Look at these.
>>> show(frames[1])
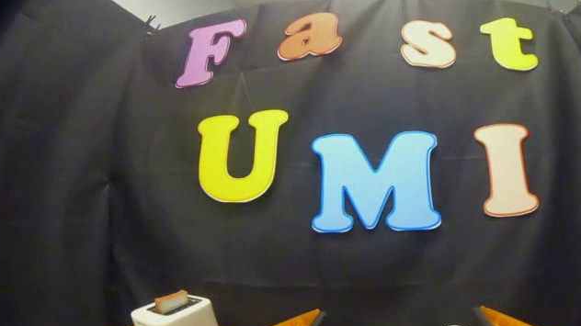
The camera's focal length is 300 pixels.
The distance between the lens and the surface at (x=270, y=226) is 82.1 centimeters.
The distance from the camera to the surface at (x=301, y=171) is 82.5 centimeters.
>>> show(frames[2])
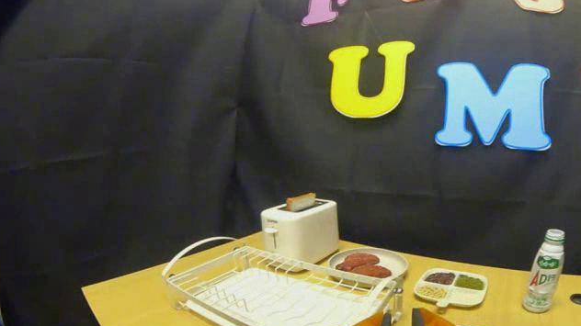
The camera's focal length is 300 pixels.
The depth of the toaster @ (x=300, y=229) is 71.0 centimeters.
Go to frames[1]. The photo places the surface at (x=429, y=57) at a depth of 79.0 centimeters.
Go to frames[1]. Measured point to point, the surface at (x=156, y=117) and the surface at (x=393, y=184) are 87.1 centimeters apart.
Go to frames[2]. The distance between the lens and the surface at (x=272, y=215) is 72.8 centimeters.
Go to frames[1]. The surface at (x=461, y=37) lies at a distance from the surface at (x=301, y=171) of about 69.4 centimeters.
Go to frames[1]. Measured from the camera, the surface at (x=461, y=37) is 77.8 centimeters away.
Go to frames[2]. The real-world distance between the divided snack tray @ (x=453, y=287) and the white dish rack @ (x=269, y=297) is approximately 39.4 centimeters.
